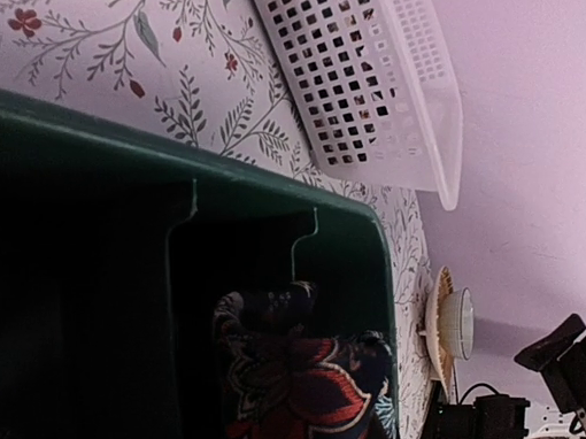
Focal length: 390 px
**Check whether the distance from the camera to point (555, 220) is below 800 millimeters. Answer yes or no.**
Yes

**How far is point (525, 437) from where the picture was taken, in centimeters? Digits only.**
45.8

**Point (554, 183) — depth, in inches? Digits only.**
21.9

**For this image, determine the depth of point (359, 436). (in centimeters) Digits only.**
6.3

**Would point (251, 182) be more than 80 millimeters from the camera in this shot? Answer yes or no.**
Yes

